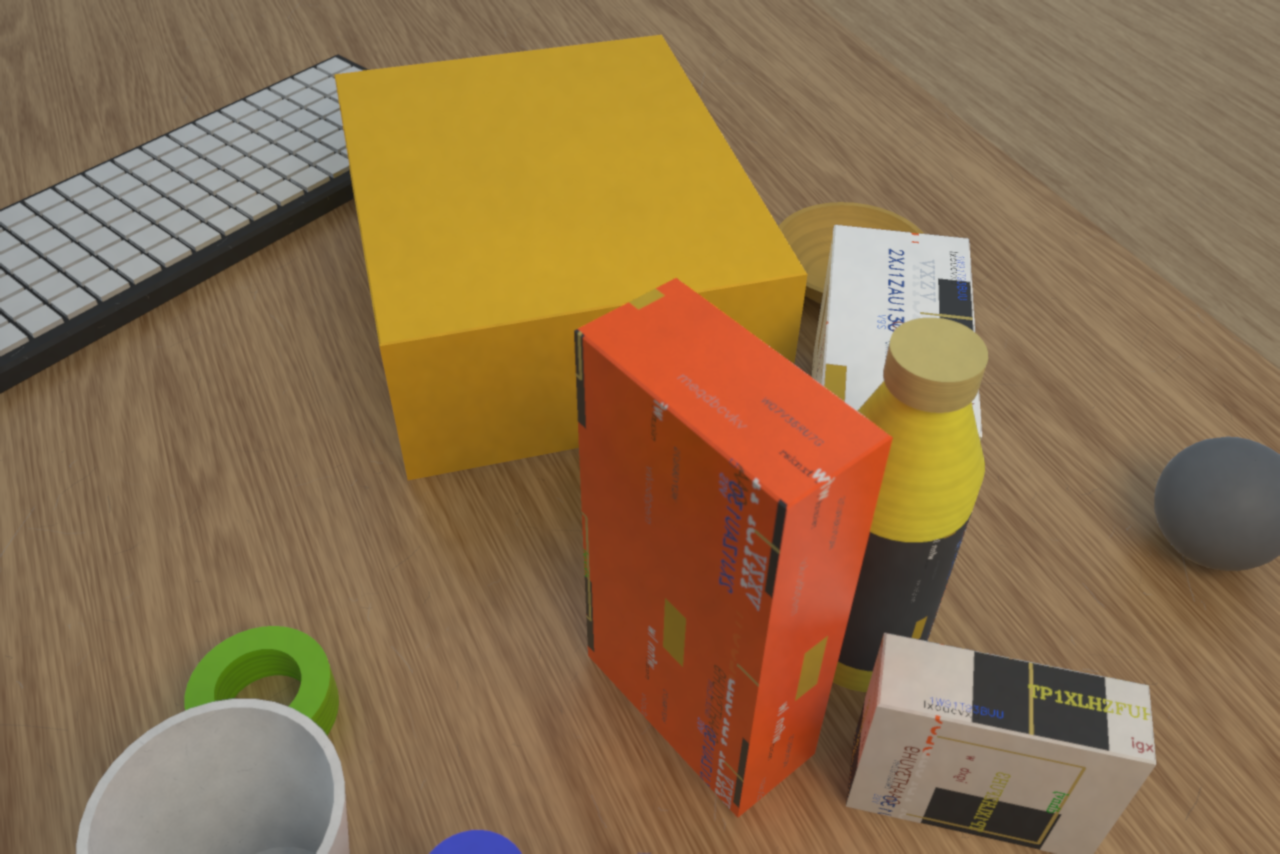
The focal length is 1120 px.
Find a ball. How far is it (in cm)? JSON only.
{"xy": [1222, 503], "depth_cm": 45.0}
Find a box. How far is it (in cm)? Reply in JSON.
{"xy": [718, 533], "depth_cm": 31.5}
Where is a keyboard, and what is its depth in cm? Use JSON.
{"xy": [167, 217], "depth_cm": 63.4}
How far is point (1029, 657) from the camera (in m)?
0.453
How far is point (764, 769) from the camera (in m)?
0.392
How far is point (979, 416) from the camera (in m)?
0.435
